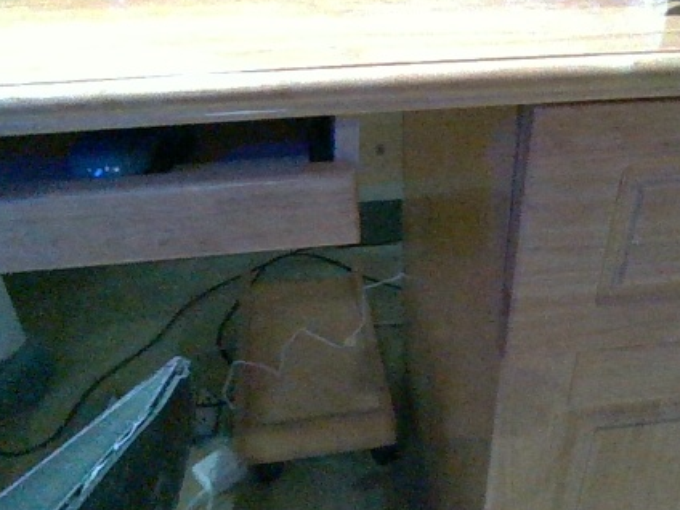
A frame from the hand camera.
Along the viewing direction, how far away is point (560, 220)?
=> about 15.7 in
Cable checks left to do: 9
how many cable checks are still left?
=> 9 cable checks left
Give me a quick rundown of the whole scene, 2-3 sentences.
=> It's a grainy view of a wooden desk with a brightly lit top and a dim space underneath. A pull-out shelf or drawer hangs under the top on the left, and a wooden cabinet stands on the right. On the floor below there's a low wooden stand on casters, with black and white cables around it and a piece of cardboard at the lower left.
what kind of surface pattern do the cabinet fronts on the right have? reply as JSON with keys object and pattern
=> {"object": "cabinet fronts", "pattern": "wood grain"}
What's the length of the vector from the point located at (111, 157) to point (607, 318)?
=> about 13.6 in
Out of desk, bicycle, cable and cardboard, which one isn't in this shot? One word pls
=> Bicycle
